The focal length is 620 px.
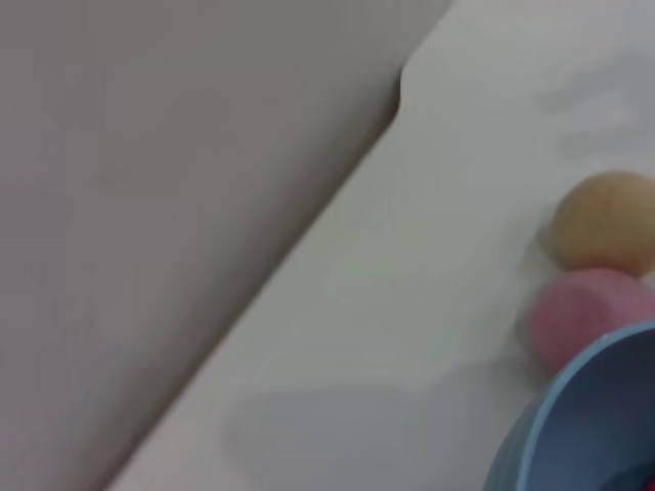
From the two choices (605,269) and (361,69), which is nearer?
(605,269)

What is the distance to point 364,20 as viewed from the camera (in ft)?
1.313

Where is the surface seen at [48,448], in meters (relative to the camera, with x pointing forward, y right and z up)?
(0.331, -0.143, -0.106)

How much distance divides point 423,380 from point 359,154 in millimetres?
194

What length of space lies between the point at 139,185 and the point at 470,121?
232 mm

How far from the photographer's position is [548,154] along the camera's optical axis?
39.7 centimetres

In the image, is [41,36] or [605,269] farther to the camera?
[605,269]

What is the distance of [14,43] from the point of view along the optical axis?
223mm

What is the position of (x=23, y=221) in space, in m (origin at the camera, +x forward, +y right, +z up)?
(0.260, -0.123, 0.011)

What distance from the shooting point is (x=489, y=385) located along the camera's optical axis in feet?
1.078

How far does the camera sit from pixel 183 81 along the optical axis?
296mm

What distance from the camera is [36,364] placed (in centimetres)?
30.0

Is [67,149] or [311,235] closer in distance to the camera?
[67,149]

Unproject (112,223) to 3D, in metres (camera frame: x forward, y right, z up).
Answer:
(0.300, -0.100, 0.012)

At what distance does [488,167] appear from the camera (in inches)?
15.82

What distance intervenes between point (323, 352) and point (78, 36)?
206mm

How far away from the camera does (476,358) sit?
33.7 cm

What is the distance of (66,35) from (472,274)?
0.798 feet

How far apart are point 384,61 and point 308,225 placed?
127mm

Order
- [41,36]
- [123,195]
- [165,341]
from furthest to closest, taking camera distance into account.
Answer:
[165,341] → [123,195] → [41,36]

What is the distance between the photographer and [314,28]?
360 mm

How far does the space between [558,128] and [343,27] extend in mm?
153

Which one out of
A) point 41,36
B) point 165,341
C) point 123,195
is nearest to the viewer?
point 41,36
